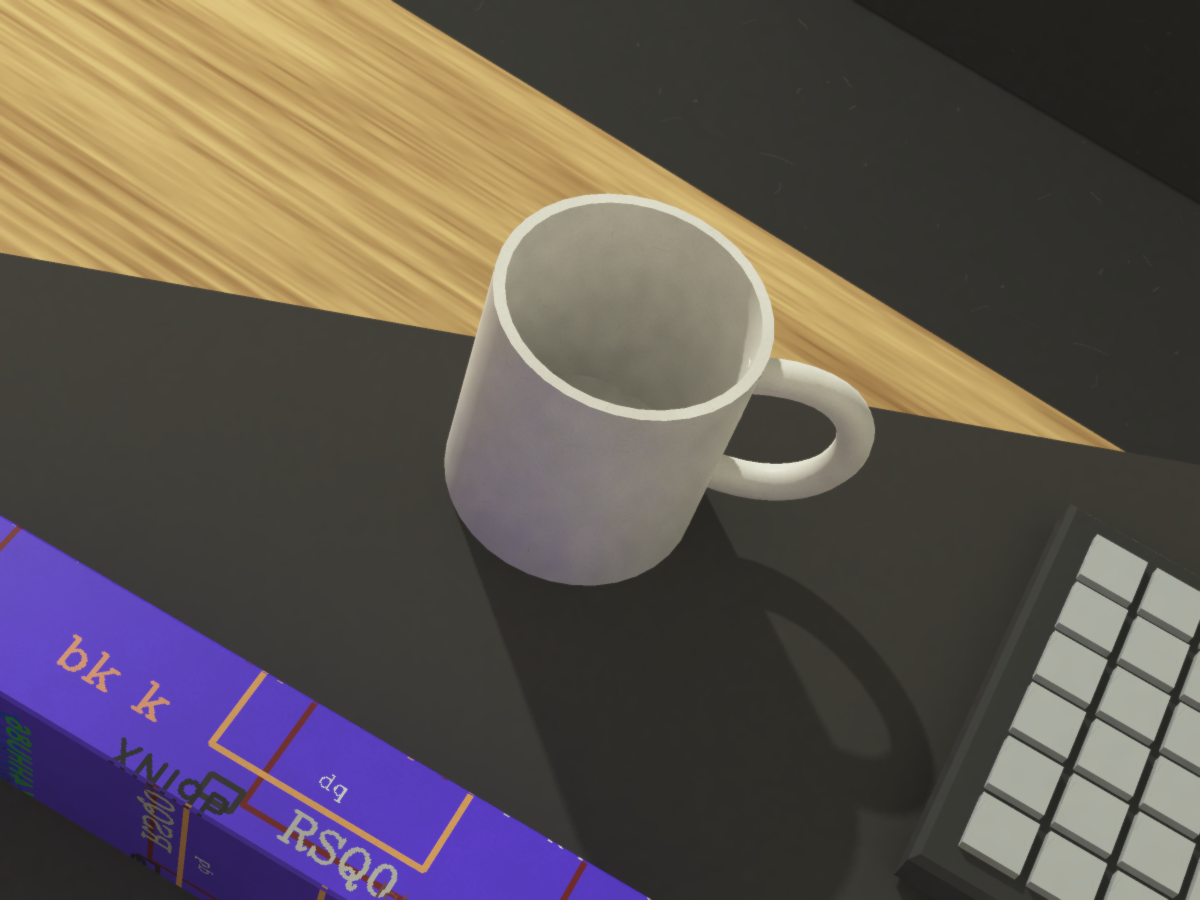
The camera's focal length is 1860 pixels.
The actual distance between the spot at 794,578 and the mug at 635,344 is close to 3.1 inches.
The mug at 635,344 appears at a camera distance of 20.5 inches.
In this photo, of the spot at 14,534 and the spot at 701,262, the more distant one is the spot at 701,262.
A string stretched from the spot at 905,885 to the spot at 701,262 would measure 6.6 inches.
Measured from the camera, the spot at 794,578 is 20.4 inches away.
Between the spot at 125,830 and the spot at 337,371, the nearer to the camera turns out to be the spot at 125,830.
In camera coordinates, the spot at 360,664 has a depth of 18.6 inches.
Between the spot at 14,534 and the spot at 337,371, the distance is 4.9 inches.
